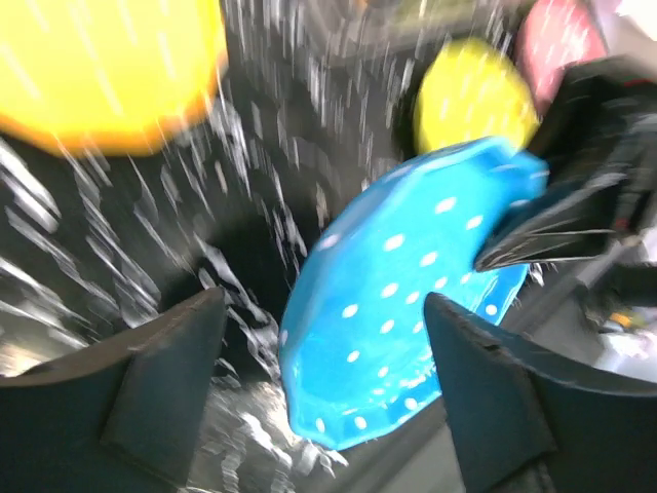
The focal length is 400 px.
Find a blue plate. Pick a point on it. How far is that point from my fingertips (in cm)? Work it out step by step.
Where the fingertips would meet: pixel (324, 302), depth ≈ 14.9 cm
Blue plate: pixel (356, 359), depth ≈ 22.8 cm
Ahead = object depth - fingertip depth = 22.8 - 14.9 = 7.9 cm
Right of the fingertips ≈ 1.7 cm
Down from the fingertips ≈ 4.3 cm
Straight-line distance = √(ahead² + right² + down²) = √(7.9² + 1.7² + 4.3²) = 9.2 cm
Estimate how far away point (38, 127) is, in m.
0.259
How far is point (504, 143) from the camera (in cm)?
19.3
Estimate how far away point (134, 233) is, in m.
0.288
